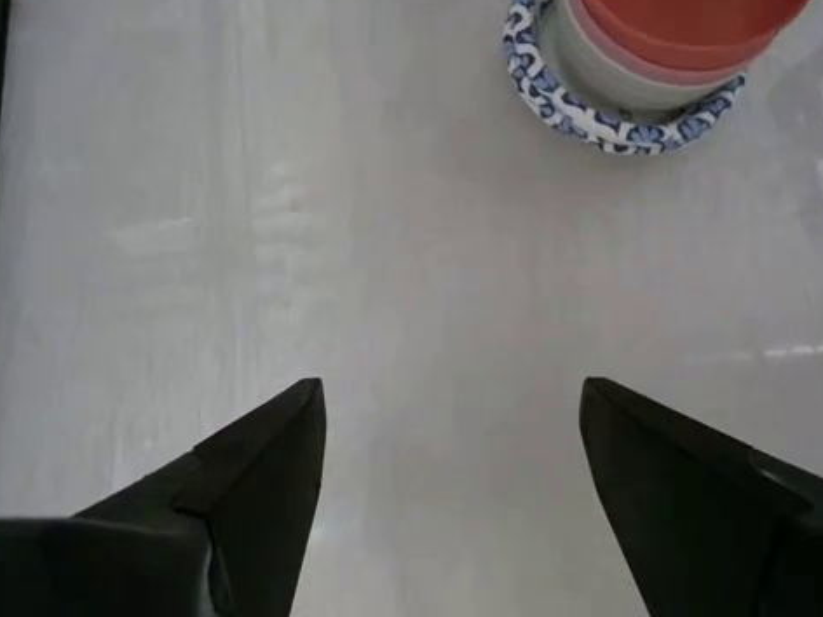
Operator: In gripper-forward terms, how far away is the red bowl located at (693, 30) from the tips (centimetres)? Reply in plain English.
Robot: Roughly 29.4 cm ahead of the tips.
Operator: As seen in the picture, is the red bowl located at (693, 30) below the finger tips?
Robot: No.
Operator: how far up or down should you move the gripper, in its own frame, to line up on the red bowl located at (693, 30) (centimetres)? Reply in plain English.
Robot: 10.0 cm up in the wrist view.
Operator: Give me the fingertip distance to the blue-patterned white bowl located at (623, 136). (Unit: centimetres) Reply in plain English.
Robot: 35.5 cm away.
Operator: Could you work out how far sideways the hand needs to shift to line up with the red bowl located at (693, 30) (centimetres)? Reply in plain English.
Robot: 17.2 cm right, roughly.
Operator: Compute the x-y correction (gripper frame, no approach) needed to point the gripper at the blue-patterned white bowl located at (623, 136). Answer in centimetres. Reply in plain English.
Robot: It's 14.7 cm right and 3.4 cm up in the gripper's frame.
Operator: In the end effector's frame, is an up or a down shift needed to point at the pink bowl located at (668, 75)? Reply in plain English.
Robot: For pointing at the pink bowl located at (668, 75), the required vertical shift in the tool frame is up.
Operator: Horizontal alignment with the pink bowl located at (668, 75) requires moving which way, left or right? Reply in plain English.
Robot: From what I can see, right.
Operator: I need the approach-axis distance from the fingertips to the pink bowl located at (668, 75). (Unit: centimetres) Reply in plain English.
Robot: About 30.2 cm along the axis.
